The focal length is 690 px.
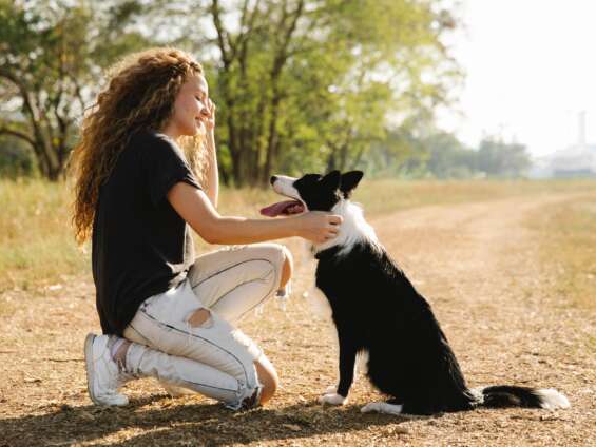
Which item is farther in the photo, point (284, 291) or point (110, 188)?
point (284, 291)

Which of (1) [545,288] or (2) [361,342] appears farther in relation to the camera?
(1) [545,288]

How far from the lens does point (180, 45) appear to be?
67.3ft

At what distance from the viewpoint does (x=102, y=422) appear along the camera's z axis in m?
3.53

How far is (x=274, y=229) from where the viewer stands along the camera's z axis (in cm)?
352

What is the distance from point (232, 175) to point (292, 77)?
3764 mm

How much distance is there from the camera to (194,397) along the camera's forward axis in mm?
4034

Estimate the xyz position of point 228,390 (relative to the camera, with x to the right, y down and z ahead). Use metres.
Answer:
(-0.36, 0.88, 3.63)

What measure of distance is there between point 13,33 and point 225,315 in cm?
1854

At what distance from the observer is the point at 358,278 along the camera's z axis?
3.81 metres

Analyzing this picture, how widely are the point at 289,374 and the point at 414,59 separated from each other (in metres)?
21.3

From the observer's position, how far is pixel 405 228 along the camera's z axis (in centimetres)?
1485

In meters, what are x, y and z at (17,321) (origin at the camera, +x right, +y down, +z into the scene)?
(-2.42, 0.84, 5.99)

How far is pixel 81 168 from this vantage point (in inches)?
150

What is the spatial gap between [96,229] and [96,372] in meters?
0.75

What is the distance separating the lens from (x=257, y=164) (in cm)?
2391

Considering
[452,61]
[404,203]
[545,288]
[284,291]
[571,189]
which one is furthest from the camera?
[571,189]

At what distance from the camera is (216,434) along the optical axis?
10.9 feet

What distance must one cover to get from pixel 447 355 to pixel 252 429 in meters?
1.10

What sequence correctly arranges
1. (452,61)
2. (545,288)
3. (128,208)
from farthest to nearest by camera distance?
(452,61), (545,288), (128,208)

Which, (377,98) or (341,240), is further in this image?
(377,98)

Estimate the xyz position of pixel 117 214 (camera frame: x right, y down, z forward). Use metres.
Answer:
(-0.91, -0.05, 3.50)

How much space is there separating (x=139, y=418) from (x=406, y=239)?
9.53m
